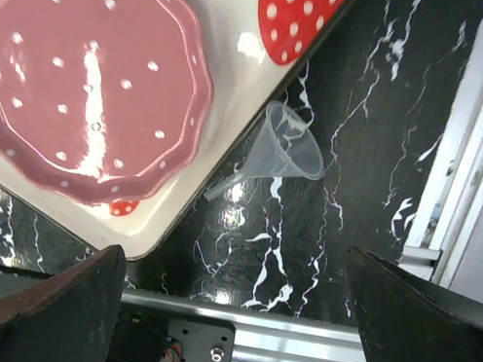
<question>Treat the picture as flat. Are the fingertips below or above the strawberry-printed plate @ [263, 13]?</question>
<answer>below</answer>
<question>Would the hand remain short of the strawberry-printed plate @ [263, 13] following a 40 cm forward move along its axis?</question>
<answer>nope</answer>
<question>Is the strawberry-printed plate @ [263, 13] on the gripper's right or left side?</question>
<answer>right</answer>
